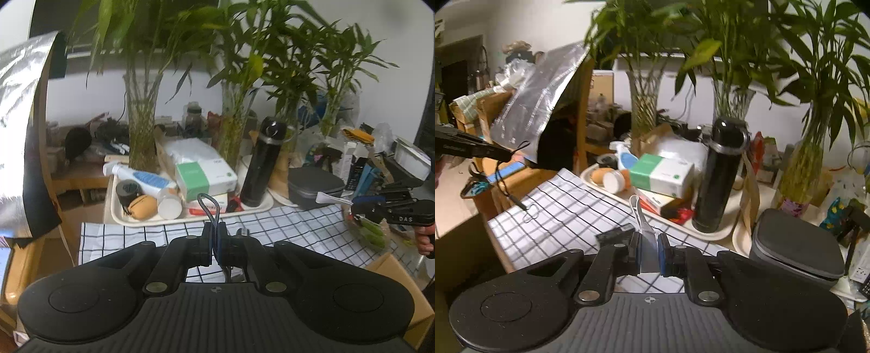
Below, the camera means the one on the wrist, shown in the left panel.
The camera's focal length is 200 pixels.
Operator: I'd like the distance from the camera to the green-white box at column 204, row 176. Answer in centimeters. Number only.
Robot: 47
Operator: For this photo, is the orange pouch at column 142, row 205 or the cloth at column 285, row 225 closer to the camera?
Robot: orange pouch
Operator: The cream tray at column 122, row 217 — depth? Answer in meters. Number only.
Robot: 0.41
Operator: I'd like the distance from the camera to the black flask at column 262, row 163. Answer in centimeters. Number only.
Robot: 48
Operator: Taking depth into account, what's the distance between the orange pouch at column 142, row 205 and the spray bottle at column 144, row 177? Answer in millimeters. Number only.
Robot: 103
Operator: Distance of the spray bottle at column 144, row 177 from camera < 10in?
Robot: No
